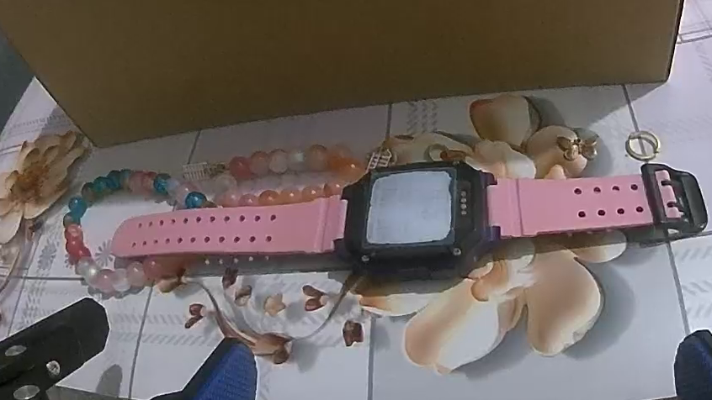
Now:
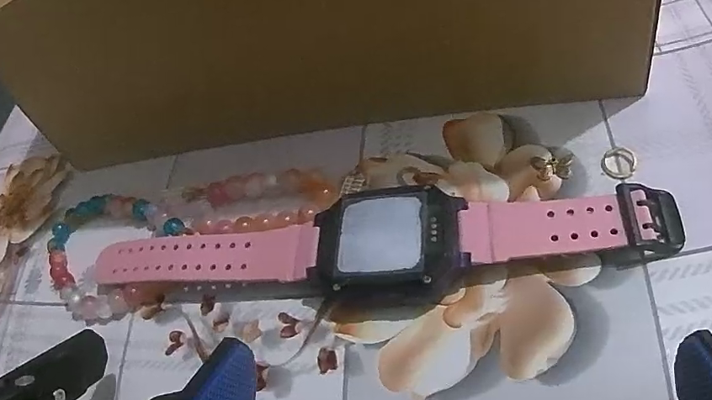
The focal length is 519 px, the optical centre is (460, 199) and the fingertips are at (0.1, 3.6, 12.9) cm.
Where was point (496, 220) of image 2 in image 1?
[523, 196]
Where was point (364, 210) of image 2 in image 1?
[393, 184]
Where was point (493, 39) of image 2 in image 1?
[521, 21]
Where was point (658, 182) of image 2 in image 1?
[681, 164]
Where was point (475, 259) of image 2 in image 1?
[505, 232]
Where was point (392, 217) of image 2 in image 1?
[421, 191]
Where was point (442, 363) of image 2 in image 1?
[469, 336]
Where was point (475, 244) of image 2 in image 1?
[504, 218]
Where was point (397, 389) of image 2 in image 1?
[423, 362]
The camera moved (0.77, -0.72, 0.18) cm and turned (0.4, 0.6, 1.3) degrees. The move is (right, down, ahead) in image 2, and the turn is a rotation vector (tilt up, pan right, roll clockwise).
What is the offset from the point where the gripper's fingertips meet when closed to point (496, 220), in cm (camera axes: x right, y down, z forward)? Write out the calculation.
Match in image 1: (523, 196)
Lens distortion: small
Without the rotation = (523, 196) rotated by (-0.4, -0.6, -1.3) degrees = (517, 198)
Disparity in y = 198 - 220 = -22 px
Pixels from centre = 198 - 199 = -1 px
Depth = (focal length * move down - pixels from centre * move ahead) / disparity = (519 * (-0.72) - (-1) * 0.18) / (-22) = (-373.68 - (-0.18)) / (-22) = -373.5 / (-22) = 17.0 cm
Right of the camera = (x - centre x) * depth / focal length = (496 - 460) * 17.0 / 519 = 1.2 cm
Down from the camera = (y - centre y) * depth / focal length = (220 - 199) * 17.0 / 519 = 0.7 cm
Offset = (right, down, depth) - fingertips = (1.2, 0.7, 17.0) - (0.1, 3.6, 12.9) = (1.1, -2.9, 4.1) cm
Would the fingertips close on that exact spot? no
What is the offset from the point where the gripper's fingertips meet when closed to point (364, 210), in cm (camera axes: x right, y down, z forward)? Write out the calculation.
Match in image 1: (393, 184)
Lens distortion: small
Without the rotation = (393, 184) rotated by (-0.4, -0.6, -1.3) degrees = (387, 189)
Disparity in x = 387 - 364 = 23 px
Pixels from centre = 387 - 460 = -73 px
Depth = (focal length * move right - pixels from centre * move ahead) / disparity = (519 * 0.77 - (-73) * 0.18) / 23 = (399.63 - (-13.14)) / 23 = 412.77 / 23 = 17.9 cm
Right of the camera = (x - centre x) * depth / focal length = (364 - 460) * 17.9 / 519 = -3.3 cm
Down from the camera = (y - centre y) * depth / focal length = (210 - 199) * 17.9 / 519 = 0.4 cm
Offset = (right, down, depth) - fingertips = (-3.3, 0.4, 17.9) - (0.1, 3.6, 12.9) = (-3.4, -3.2, 5.0) cm
Would the fingertips close on that exact spot? no
